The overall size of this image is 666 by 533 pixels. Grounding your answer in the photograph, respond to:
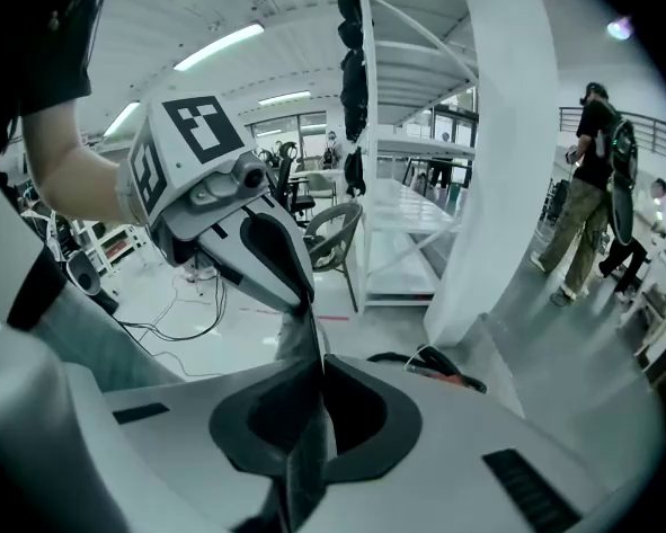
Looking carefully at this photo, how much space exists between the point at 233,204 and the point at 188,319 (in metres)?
1.527

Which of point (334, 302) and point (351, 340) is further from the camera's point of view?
point (334, 302)

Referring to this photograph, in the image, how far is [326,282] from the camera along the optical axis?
144.0cm

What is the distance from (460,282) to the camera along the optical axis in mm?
707

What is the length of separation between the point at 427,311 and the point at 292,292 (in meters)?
1.128

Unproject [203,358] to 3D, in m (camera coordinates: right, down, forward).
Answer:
(-0.848, 0.607, 0.861)

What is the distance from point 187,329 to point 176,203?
1.456 metres

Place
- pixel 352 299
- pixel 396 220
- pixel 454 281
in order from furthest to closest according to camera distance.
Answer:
pixel 352 299 → pixel 396 220 → pixel 454 281

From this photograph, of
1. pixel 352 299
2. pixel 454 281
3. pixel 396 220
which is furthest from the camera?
pixel 352 299

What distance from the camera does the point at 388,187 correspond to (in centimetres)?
164.0

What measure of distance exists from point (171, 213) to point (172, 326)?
1593 mm

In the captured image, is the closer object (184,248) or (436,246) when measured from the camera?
(184,248)

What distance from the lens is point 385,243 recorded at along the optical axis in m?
1.553

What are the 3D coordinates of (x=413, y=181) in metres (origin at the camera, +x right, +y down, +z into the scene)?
(1.415, -1.491, 2.684)

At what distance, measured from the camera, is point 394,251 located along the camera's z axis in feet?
4.729

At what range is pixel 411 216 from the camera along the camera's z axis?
0.950 m

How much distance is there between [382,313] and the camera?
1.153m

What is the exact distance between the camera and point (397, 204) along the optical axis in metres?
1.147

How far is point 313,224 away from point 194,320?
1214 millimetres

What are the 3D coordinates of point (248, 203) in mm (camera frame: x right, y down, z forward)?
(-82, -62, 149)

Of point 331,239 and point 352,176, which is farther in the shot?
point 352,176

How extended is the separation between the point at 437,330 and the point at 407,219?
0.676 meters

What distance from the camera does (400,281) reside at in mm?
1142
